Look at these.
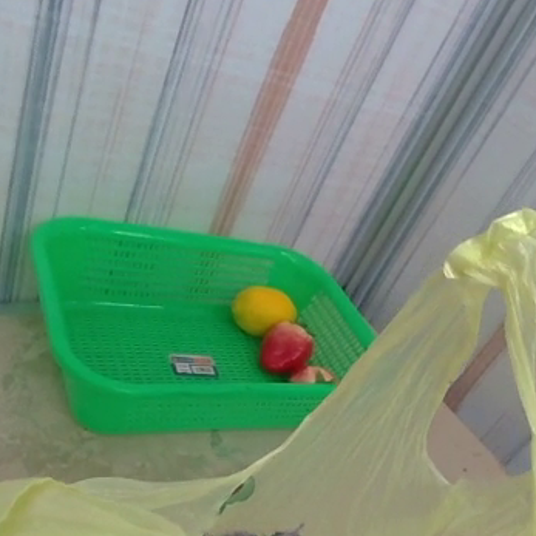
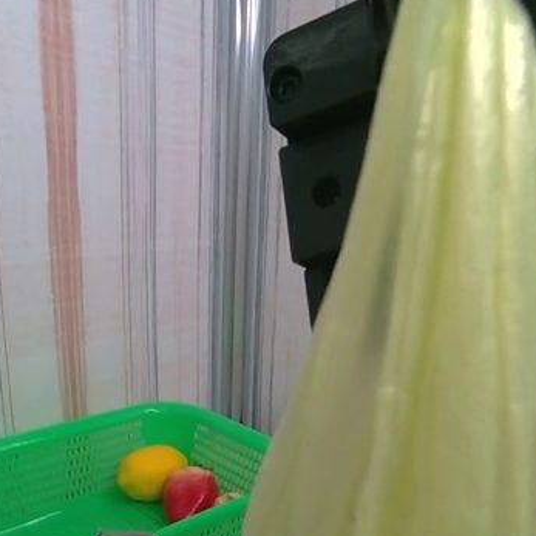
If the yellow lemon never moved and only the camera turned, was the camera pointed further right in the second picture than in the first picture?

yes

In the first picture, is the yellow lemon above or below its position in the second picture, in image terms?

above

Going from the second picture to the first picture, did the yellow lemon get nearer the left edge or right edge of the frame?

right edge

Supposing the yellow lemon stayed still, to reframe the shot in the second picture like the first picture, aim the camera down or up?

down

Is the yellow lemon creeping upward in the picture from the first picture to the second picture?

no

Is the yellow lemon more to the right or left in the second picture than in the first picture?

left

